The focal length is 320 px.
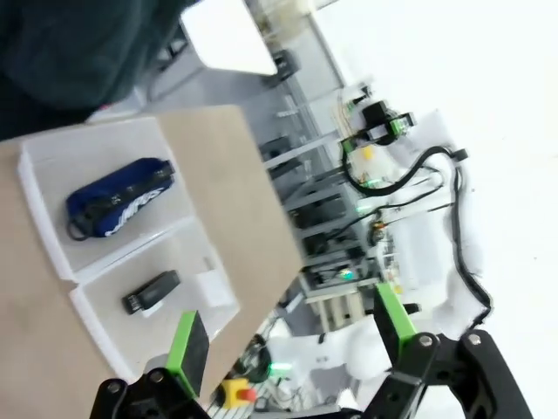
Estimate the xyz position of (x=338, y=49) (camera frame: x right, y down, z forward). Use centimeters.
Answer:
(74.1, -187.9, 317.5)

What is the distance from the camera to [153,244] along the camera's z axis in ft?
1.95

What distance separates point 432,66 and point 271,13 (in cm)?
208.2

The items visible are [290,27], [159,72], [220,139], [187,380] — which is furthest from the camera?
[290,27]

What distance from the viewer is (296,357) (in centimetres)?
84.8

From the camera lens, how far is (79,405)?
1.160ft

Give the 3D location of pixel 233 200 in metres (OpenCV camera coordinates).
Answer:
(-0.104, -0.042, 0.825)

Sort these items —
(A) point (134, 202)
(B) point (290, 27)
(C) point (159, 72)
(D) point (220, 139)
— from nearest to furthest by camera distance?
(A) point (134, 202), (D) point (220, 139), (C) point (159, 72), (B) point (290, 27)

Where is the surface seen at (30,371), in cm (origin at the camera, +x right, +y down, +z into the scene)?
(-33.4, 21.3, 30.6)

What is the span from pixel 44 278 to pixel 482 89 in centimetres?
365.5

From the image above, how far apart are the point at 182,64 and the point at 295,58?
1710 mm

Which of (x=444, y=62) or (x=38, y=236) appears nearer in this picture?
(x=38, y=236)

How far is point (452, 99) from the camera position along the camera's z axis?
2794mm

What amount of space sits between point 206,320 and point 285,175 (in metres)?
2.21

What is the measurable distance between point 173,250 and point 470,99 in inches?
131.36

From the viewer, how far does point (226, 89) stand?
264.7 cm

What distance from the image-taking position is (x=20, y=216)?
36.1cm

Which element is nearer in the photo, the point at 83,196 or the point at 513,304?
the point at 83,196

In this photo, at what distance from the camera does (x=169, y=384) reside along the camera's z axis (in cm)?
9.0

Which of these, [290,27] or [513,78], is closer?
[513,78]

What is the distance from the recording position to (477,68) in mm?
2570

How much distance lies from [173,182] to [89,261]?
0.22 metres

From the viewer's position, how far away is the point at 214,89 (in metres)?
2.47
